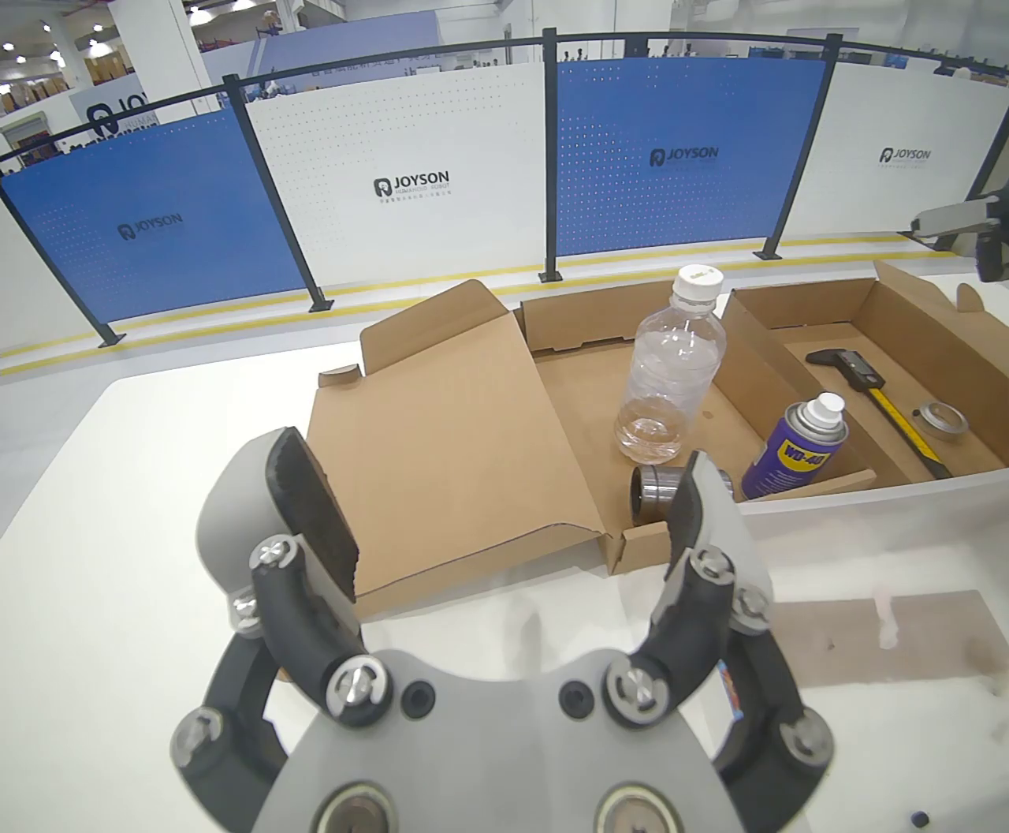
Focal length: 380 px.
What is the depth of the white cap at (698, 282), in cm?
24.0
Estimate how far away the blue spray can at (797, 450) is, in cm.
26.4
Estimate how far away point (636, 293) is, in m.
0.471
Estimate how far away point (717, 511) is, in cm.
9.6
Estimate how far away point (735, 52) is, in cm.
166.2
